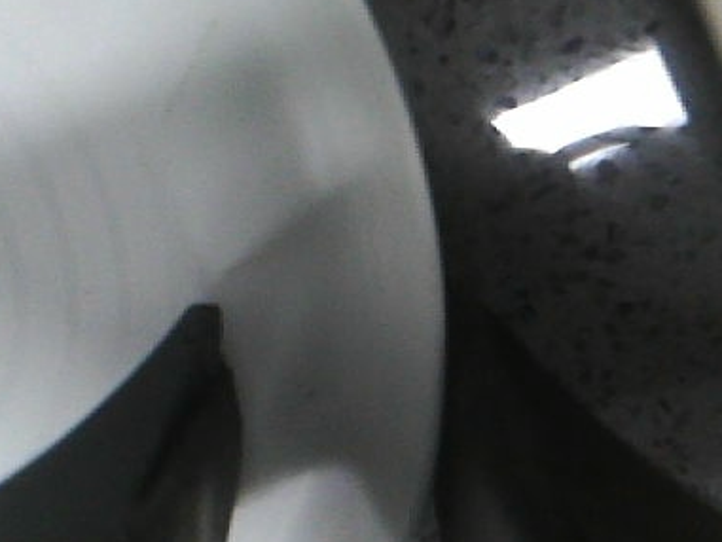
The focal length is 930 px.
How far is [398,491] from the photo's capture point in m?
0.126

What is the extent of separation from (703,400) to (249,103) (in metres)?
0.070

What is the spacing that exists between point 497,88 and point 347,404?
45 millimetres

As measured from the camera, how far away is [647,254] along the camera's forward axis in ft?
0.392

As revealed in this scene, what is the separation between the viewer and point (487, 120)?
11.5 centimetres

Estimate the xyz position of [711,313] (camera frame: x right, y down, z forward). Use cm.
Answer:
(4.5, 0.5, 12.1)

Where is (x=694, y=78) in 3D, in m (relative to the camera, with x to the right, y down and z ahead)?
(0.041, -0.023, 0.113)

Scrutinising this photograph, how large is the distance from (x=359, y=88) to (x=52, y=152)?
4.0 centimetres

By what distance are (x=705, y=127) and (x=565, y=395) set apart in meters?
0.040

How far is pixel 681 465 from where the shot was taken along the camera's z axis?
0.128 metres

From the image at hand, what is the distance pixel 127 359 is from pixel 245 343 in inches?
0.62

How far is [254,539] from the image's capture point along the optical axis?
0.427 feet

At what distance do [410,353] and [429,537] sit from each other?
2.8 centimetres

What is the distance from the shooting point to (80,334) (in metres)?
0.123

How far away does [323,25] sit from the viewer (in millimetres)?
110

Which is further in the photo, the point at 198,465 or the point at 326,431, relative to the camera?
the point at 326,431

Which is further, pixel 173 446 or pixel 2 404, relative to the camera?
pixel 2 404

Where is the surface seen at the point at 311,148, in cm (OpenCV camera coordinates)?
(-0.6, -1.5, 11.3)

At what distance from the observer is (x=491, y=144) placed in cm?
11.6

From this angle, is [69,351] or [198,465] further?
[69,351]

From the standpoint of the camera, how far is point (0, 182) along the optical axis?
11.8cm
